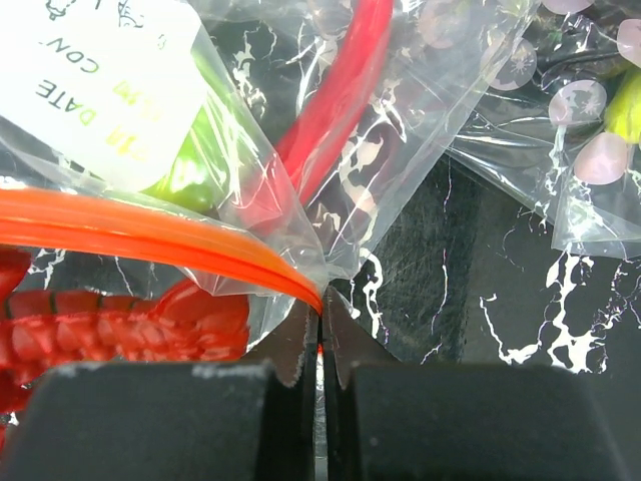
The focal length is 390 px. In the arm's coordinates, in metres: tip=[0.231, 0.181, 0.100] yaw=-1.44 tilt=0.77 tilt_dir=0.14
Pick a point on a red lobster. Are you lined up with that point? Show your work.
Red lobster: at (50, 328)
Going straight down, the gripper lands at: (324, 262)
Gap right in the picture ≈ -0.083 m
Gap up in the picture ≈ -0.003 m
Picture right, in the arm's axes = (cos(yaw), sin(yaw)) = (cos(-1.44), sin(-1.44)) = (0.130, -0.991)
Picture up, in the arm's axes = (-sin(yaw), cos(yaw)) = (0.991, 0.130)
Move = gap right * picture right + gap up * picture up = -0.083 * (0.130, -0.991) + (-0.003) * (0.991, 0.130) = (-0.014, 0.082) m
Goal = tip + move = (0.231, 0.181) + (-0.014, 0.082) = (0.217, 0.263) m
Distance to move = sqrt((-0.014)^2 + 0.082^2) = 0.083 m
Lined up (within 0.02 m)? 0.083 >= 0.02, so no
